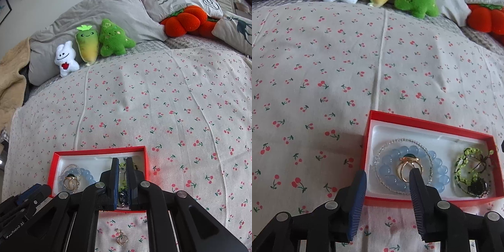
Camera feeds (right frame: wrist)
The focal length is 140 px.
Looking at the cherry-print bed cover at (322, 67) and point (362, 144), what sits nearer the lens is point (362, 144).
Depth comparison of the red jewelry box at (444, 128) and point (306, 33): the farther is point (306, 33).
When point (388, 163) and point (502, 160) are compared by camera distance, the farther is point (502, 160).
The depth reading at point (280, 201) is 15 centimetres.
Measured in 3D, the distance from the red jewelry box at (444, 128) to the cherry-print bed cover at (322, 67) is 22 centimetres.
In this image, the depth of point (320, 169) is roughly 18 centimetres.
